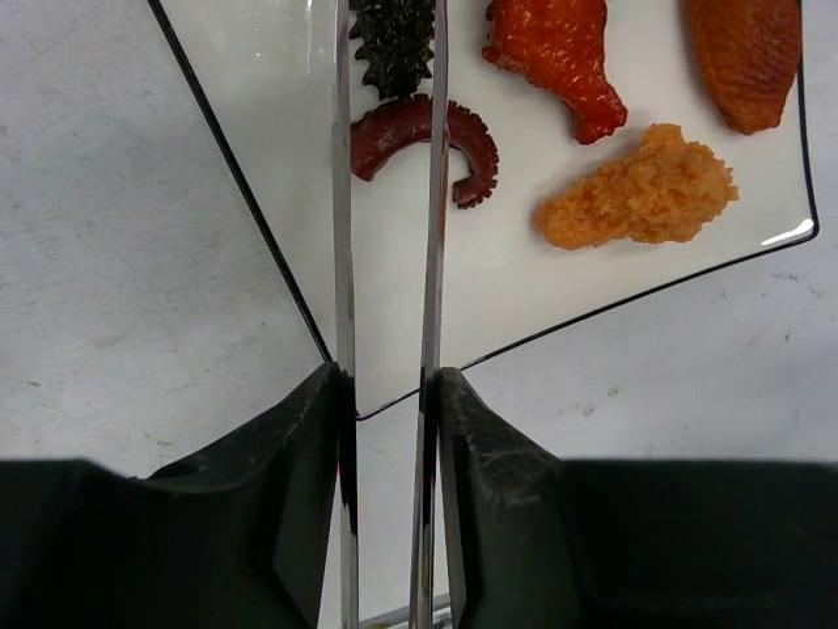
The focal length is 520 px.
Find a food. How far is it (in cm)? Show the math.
Pixel: (656, 195)
Edges: (607, 163), (663, 241)
Apparent size = √((663 − 607)² + (241 − 163)²) = 96 px
Actual size ≈ 3.6 cm
Depth = focal length × actual size / apparent size = 520 × 3.6 / 96 = 19.5 cm
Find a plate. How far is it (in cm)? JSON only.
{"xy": [254, 58], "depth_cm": 17.2}
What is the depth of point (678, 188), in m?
0.175
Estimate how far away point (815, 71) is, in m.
0.217
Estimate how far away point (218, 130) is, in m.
0.180
